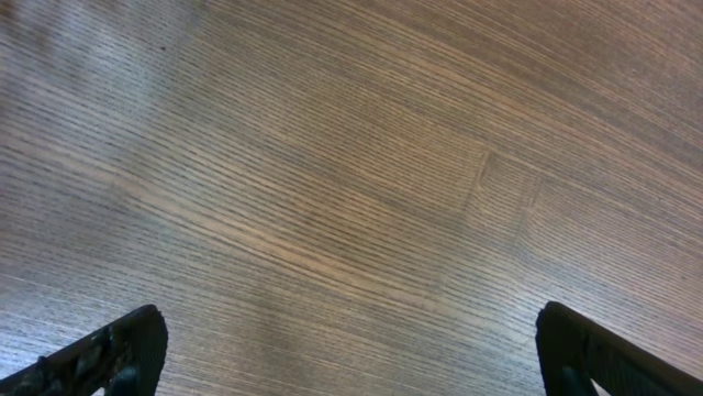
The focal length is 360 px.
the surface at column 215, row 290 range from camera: 16.8 cm.
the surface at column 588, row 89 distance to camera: 21.6 cm.
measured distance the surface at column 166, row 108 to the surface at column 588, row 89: 23.8 cm.
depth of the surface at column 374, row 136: 18.7 cm.
